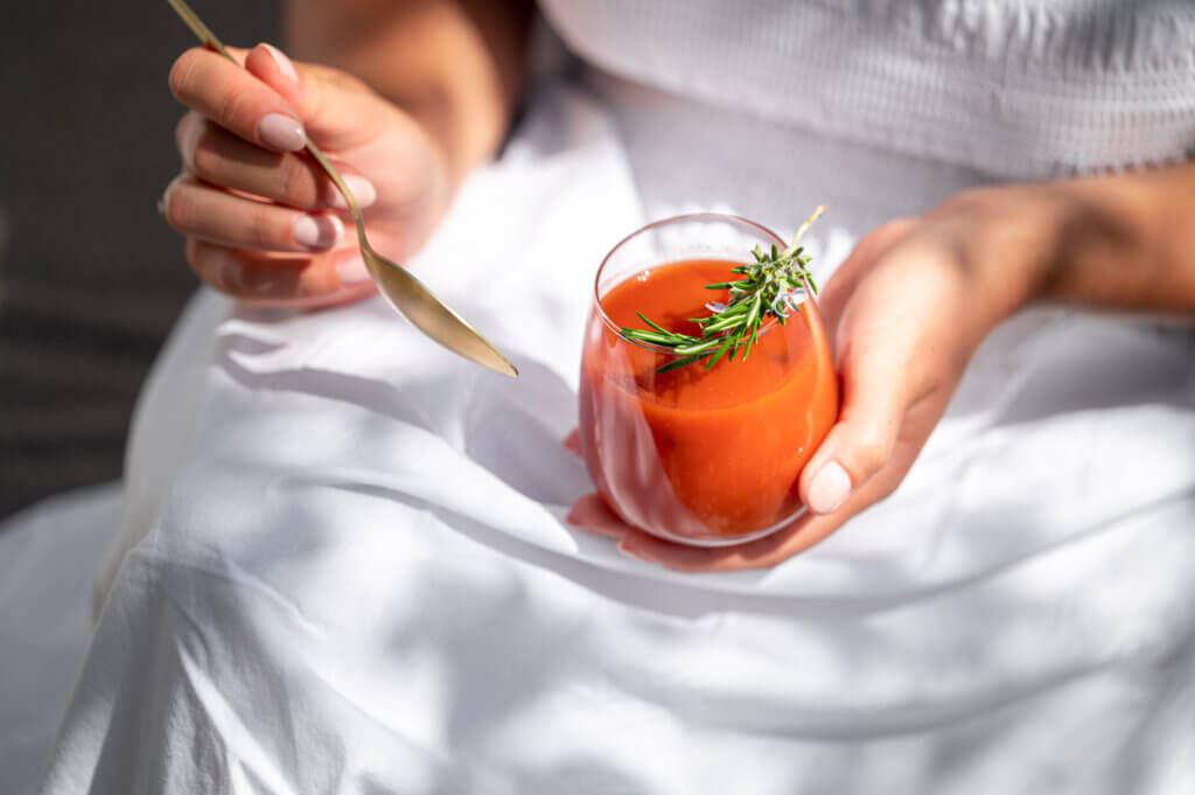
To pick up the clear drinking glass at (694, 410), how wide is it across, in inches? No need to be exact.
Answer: My estimate is 3 in.
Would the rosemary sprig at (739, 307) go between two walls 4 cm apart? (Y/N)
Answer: Y
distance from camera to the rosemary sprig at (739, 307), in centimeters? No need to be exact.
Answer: Somewhere near 48 cm.
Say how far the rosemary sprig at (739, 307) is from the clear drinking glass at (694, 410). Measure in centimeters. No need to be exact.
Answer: It comes to 4 cm.
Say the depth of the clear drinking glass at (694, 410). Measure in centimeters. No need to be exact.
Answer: Roughly 49 cm from the viewpoint.
